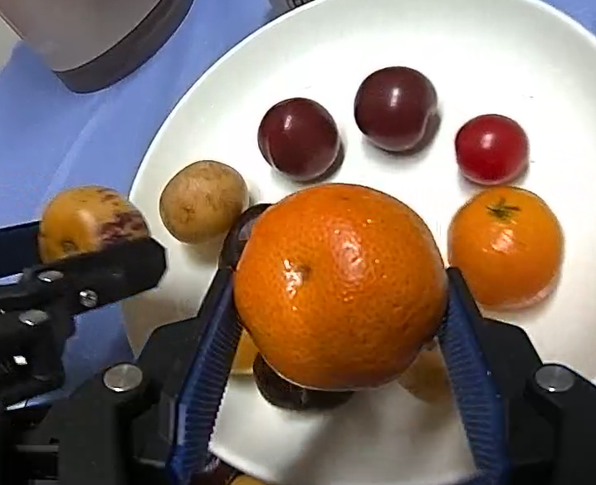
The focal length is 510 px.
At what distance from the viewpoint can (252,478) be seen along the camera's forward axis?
7.61 inches

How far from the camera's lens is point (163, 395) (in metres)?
0.079

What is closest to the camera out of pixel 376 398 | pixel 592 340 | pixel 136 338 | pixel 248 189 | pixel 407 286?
pixel 407 286

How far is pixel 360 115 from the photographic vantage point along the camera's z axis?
22.9 centimetres

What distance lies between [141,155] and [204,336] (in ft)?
0.863

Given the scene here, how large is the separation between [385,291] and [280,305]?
20 mm

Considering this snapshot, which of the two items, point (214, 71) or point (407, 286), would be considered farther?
point (214, 71)

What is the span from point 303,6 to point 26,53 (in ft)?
1.252

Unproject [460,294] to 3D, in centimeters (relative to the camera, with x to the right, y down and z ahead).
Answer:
(3.4, 1.2, 10.4)

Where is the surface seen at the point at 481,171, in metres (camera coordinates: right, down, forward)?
(0.076, -0.028, 0.199)

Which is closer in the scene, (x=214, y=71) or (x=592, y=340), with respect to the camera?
(x=592, y=340)

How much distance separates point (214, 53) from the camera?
0.345 meters

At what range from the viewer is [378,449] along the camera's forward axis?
7.23 inches

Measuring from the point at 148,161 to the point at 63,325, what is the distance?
6.41 inches

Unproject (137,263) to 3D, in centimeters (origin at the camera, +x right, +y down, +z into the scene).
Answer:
(-5.2, 0.8, 16.1)

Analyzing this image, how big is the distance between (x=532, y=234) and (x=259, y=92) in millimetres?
183

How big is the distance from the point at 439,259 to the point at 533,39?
0.169m

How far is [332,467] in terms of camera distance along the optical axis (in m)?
0.178

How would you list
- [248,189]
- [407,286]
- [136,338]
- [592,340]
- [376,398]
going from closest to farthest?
1. [407,286]
2. [592,340]
3. [376,398]
4. [136,338]
5. [248,189]

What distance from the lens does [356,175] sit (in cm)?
24.9

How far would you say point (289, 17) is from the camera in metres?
0.276

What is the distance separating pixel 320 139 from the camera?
0.233 meters

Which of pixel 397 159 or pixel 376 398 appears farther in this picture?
pixel 397 159
